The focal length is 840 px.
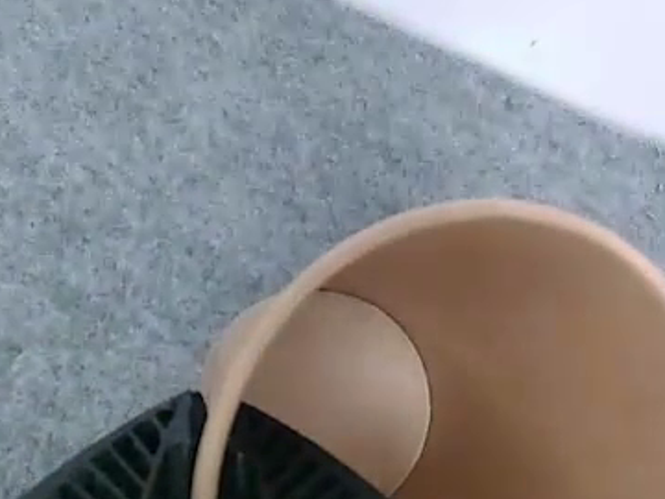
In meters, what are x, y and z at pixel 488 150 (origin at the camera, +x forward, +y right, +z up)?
(0.431, 0.077, 0.049)

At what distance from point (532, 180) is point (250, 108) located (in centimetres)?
15.7

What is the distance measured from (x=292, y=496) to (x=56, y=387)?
20.8cm

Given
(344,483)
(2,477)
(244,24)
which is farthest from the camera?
(244,24)

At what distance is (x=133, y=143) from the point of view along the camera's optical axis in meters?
0.337

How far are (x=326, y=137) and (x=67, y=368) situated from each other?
0.159m

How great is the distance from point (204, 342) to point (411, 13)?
0.624ft

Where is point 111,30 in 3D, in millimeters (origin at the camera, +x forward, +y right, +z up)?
(345, -91, 91)

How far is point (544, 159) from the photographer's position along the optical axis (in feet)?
1.465

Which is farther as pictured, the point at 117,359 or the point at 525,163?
the point at 525,163

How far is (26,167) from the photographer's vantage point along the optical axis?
313 mm

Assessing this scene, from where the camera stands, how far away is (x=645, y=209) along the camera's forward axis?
1.543 ft

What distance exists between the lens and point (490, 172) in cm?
42.9

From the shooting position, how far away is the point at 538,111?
450 mm

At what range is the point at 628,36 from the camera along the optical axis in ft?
1.320

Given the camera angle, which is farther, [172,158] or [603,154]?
[603,154]

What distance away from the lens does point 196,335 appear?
32.5cm
